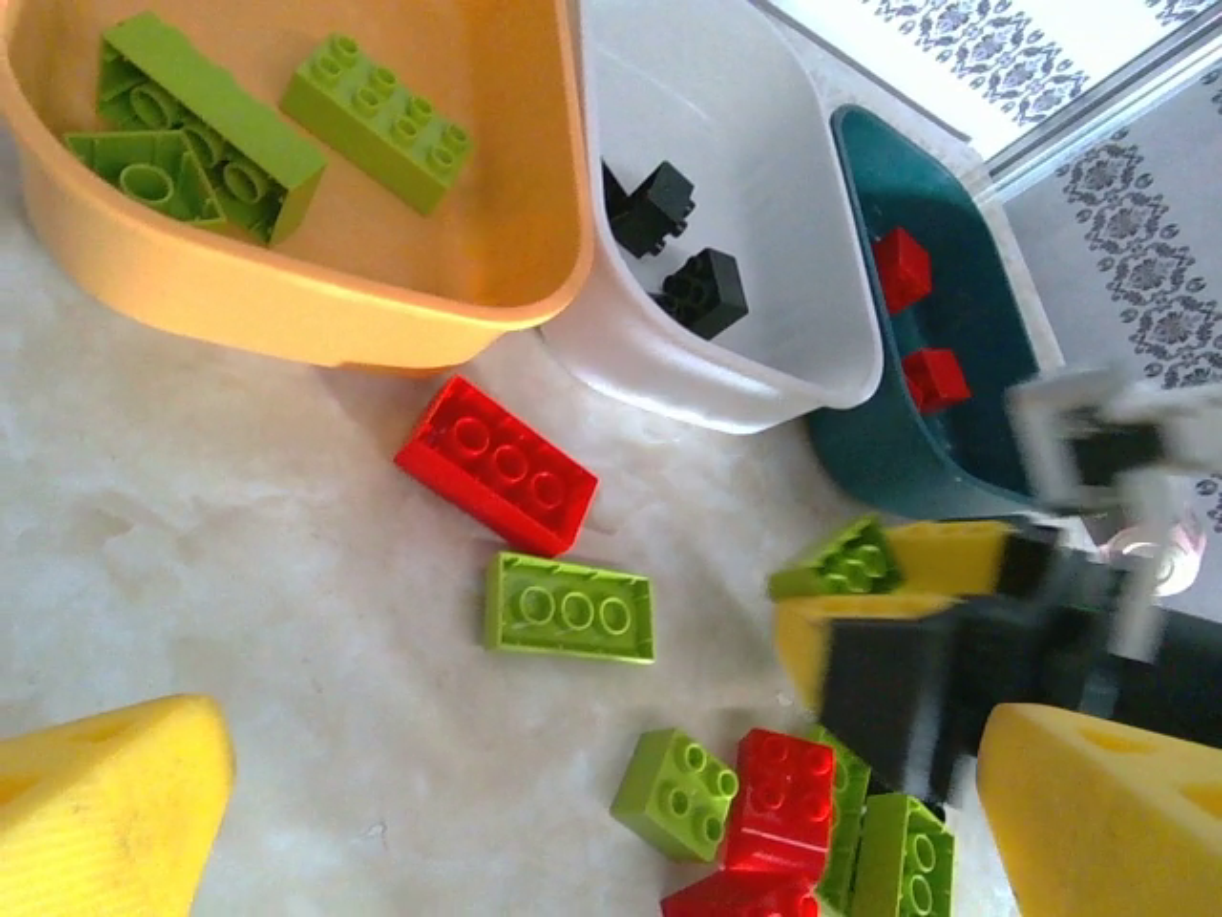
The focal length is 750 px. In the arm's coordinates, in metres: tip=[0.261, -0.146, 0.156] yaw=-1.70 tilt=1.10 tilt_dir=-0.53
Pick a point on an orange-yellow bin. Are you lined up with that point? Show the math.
Orange-yellow bin: pixel (382, 306)
Spot straight below the gripper: (273, 807)
Gap right in the image ≈ -0.015 m, ignoring height (the point only appears right of the landing spot because of the viewpoint)
Gap up in the image ≈ 0.116 m
Image right, in the arm's axes = (cos(yaw), sin(yaw)) = (cos(-1.70), sin(-1.70)) = (-0.129, -0.992)
Image up, in the arm's axes = (-sin(yaw), cos(yaw)) = (0.992, -0.129)
Move = gap right * image right + gap up * image up = -0.015 * (-0.129, -0.992) + 0.116 * (0.992, -0.129) = (0.117, 0.000) m
Goal = tip + move = (0.261, -0.146) + (0.117, 0.000) = (0.378, -0.146) m
Length of the move = sqrt(0.117^2 + 0.000^2) = 0.117 m
Lined up (within 0.02 m)? 0.117 >= 0.02, so no
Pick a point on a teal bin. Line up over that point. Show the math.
Teal bin: pixel (898, 449)
Spot straight below the gripper: (273, 807)
Gap right in the image ≈ 0.235 m
Gap up in the image ≈ 0.164 m
Image right, in the arm's axes = (cos(yaw), sin(yaw)) = (cos(-1.70), sin(-1.70)) = (-0.129, -0.992)
Image up, in the arm's axes = (-sin(yaw), cos(yaw)) = (0.992, -0.129)
Move = gap right * image right + gap up * image up = 0.235 * (-0.129, -0.992) + 0.164 * (0.992, -0.129) = (0.132, -0.254) m
Goal = tip + move = (0.261, -0.146) + (0.132, -0.254) = (0.393, -0.400) m
Length of the move = sqrt(0.132^2 + (-0.254)^2) = 0.286 m
Lined up already (within 0.02 m)? 0.286 >= 0.02, so no
